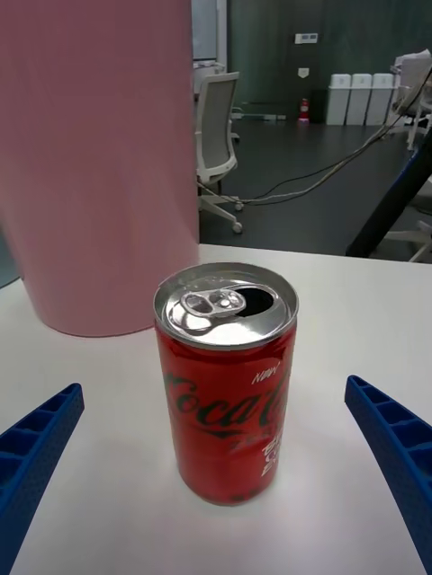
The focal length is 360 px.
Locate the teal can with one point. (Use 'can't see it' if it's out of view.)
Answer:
can't see it
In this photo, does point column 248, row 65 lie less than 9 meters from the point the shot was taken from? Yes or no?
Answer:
yes
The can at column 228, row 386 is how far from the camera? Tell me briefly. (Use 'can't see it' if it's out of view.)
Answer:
Around 0.116 meters.
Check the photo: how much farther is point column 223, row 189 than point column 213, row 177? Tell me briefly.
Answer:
By about 0.964 meters.
